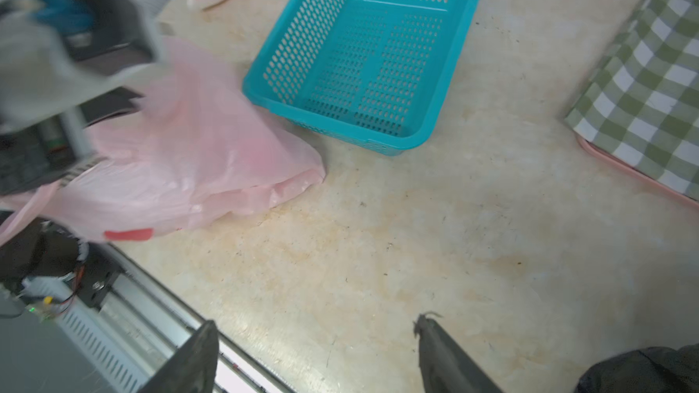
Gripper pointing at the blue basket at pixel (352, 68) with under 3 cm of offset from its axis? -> No
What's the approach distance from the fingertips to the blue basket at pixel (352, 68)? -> 0.407 m
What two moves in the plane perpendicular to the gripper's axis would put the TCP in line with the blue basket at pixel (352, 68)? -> 0.051 m right / 0.039 m up
